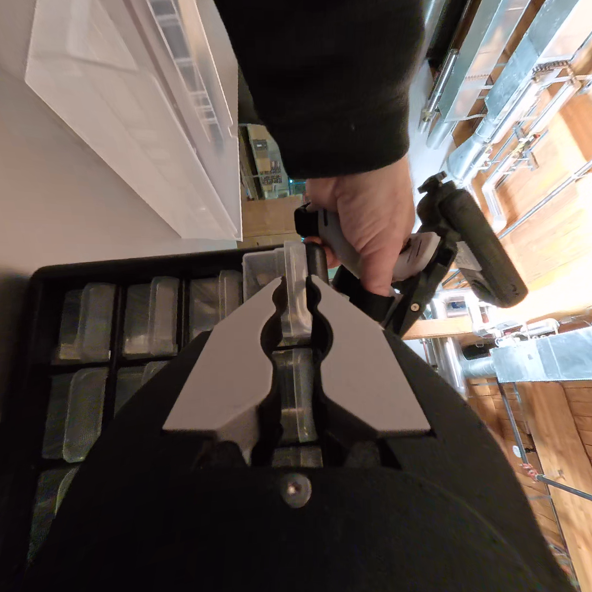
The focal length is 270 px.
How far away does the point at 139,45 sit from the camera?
357 mm

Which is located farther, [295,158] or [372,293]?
[372,293]

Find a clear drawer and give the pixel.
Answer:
[291,289]

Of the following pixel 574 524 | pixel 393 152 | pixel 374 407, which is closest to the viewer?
pixel 374 407

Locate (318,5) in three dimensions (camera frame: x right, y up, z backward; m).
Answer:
(0.009, 0.119, -0.114)

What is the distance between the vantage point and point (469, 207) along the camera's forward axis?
0.213 metres

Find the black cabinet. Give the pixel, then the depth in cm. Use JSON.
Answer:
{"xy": [37, 296], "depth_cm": 18.5}

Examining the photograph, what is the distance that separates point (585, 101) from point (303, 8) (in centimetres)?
367.3

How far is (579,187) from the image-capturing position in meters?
2.192

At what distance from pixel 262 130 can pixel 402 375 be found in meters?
5.740

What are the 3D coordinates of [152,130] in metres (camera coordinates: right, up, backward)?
(-0.130, 0.149, -0.249)

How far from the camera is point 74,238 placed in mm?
240

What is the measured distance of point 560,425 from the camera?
8.471 feet

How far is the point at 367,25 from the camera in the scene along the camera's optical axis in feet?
0.387

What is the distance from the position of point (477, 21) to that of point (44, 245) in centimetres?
403.9

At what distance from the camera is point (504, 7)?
94.18 inches

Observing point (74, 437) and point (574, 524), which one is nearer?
point (74, 437)

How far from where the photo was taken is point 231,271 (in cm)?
19.2

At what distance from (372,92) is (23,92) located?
26.0 cm
